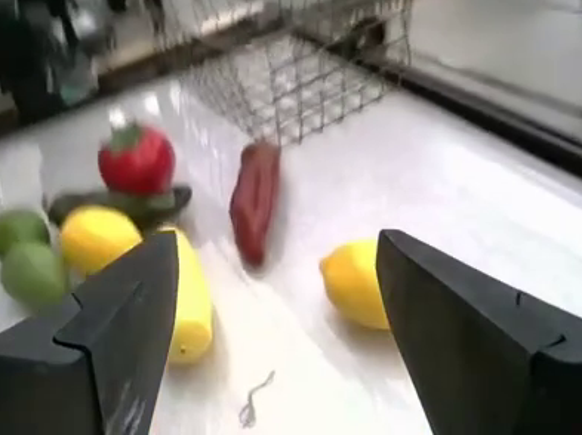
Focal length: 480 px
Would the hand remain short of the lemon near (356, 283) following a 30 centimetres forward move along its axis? no
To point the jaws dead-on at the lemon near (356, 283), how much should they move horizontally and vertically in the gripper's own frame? 5.8 centimetres right, 10.1 centimetres down
